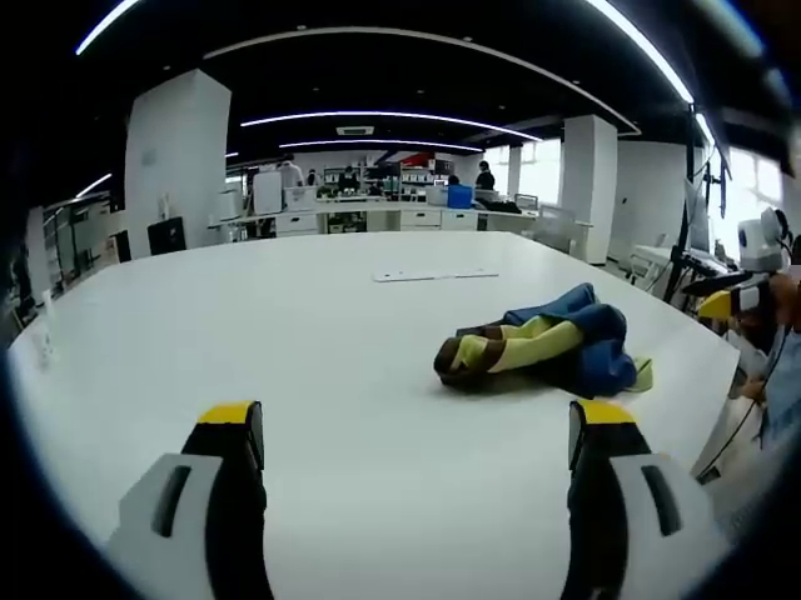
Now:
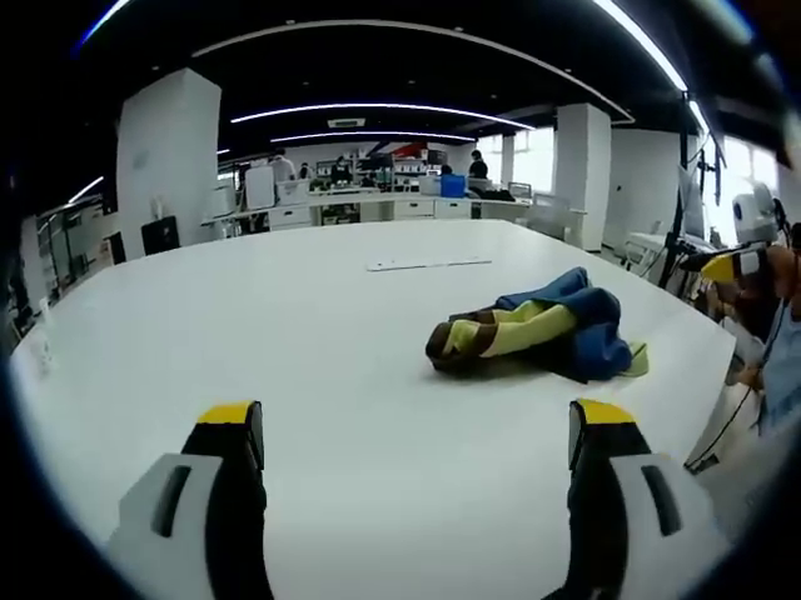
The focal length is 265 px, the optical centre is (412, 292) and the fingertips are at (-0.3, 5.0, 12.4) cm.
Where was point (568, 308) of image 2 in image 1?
[576, 324]
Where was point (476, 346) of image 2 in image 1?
[484, 362]
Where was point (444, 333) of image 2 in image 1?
[453, 348]
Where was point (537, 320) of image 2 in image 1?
[545, 336]
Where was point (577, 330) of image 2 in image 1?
[584, 346]
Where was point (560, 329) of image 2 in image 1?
[567, 345]
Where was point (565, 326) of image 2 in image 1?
[572, 342]
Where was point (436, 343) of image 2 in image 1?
[444, 357]
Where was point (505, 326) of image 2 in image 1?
[512, 342]
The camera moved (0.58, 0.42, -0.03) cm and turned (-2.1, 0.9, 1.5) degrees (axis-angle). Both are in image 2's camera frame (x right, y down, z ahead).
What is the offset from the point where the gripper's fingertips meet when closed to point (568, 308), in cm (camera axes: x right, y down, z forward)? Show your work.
Same point in image 1: (576, 324)
Lens distortion: too large to triangulate
Depth by eye ≈ 25.8 cm
Right of the camera ≈ 17.4 cm
Down from the camera ≈ 1.7 cm
From the fingertips = (right, down, depth) - fingertips = (17.4, 1.7, 25.8) - (-0.3, 5.0, 12.4) = (17.7, -3.3, 13.4) cm
Between the fingers? no
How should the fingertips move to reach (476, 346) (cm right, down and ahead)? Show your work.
Same point in image 1: (484, 362)
Lens distortion: small
Without the rotation = (484, 362) rotated by (2.1, -0.9, -1.5) degrees = (481, 350)
Shift in x = 481 - 476 = 5 px, too small to triangulate
Depth by eye ≈ 25.4 cm
Right of the camera ≈ 6.3 cm
Down from the camera ≈ 5.4 cm
From the fingertips = (right, down, depth) - fingertips = (6.3, 5.4, 25.4) - (-0.3, 5.0, 12.4) = (6.6, 0.4, 13.0) cm
Between the fingers? no
